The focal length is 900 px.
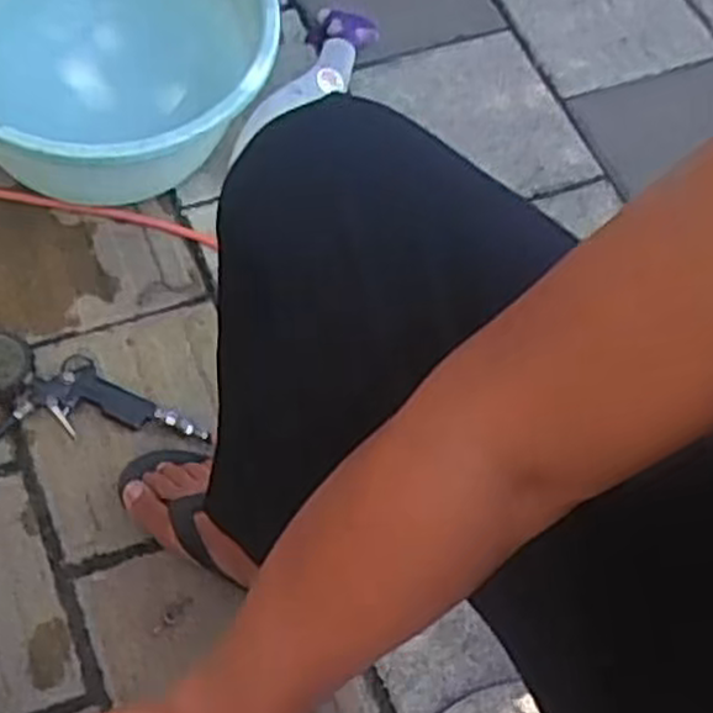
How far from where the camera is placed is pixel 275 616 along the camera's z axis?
415 millimetres

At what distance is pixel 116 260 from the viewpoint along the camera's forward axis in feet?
3.200

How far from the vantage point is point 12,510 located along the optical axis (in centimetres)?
83.1

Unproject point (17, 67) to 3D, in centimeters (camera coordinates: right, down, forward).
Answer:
(-36.7, -30.7, 96.8)

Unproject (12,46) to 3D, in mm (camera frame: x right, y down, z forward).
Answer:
(-368, -326, 958)

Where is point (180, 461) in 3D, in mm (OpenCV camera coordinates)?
(-175, 105, 869)

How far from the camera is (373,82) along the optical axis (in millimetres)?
1136

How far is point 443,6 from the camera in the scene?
1222 mm

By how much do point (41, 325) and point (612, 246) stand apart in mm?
722

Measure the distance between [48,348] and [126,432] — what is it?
12.9 centimetres

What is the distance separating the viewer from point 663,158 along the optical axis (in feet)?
3.815

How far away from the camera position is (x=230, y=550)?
0.794 m

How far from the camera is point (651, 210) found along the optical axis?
0.339 metres

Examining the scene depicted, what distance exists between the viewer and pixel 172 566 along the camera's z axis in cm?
83.8
